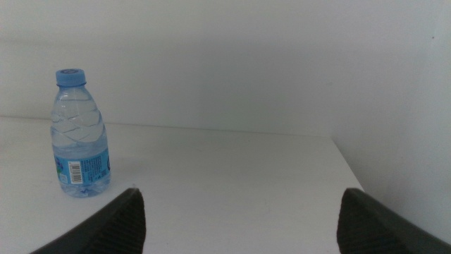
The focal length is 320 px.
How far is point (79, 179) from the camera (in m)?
0.41
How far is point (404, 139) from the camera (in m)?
0.64
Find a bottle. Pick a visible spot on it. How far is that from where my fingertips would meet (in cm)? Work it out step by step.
Where the fingertips would meet: at (240, 214), depth ≈ 11.9 cm
Bottle: at (77, 130), depth ≈ 39.1 cm
Ahead = object depth − fingertip depth = 39.1 − 11.9 = 27.2 cm
Right of the fingertips ≈ -18.2 cm
Down from the fingertips ≈ -3.0 cm
Straight-line distance = √(ahead² + right² + down²) = √(27.2² + (-18.2)² + (-3.0)²) = 32.9 cm
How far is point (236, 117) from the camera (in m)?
0.65
